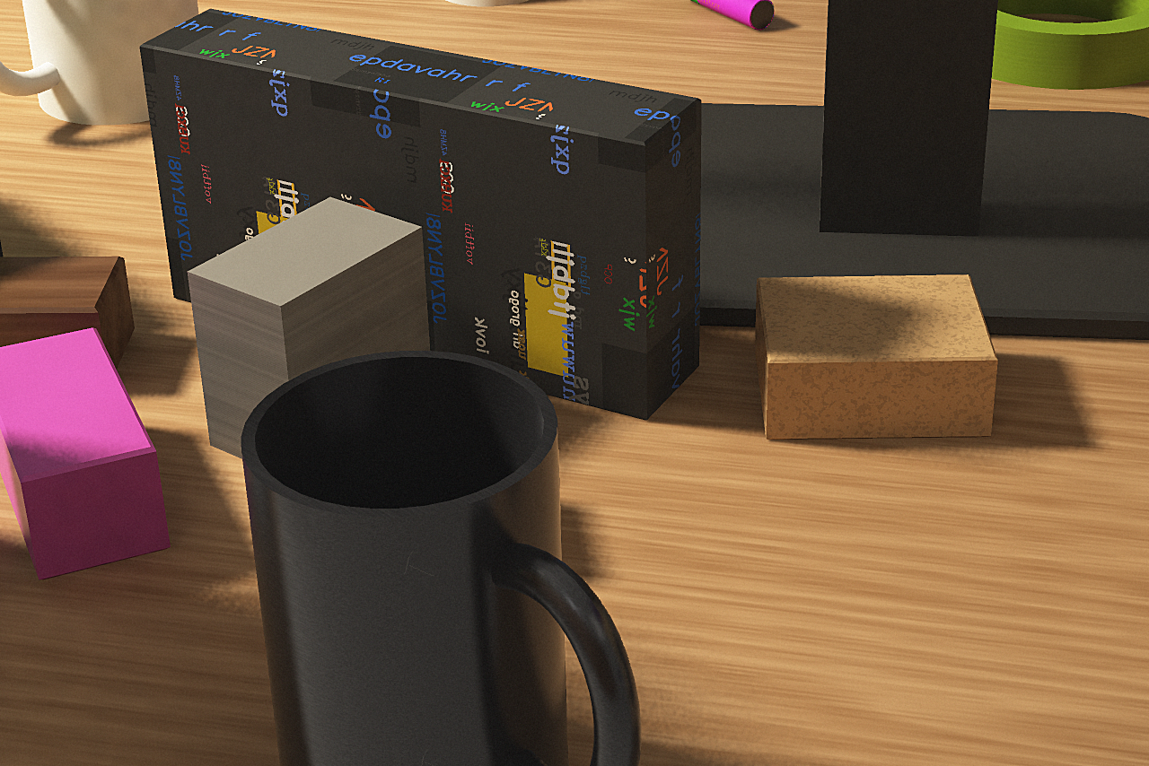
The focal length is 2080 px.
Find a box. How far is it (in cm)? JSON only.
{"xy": [873, 358], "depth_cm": 61.6}
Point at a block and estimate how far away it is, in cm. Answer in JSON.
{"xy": [76, 456], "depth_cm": 56.7}
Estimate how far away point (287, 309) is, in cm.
58.8
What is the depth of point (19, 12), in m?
0.97
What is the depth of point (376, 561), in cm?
42.6
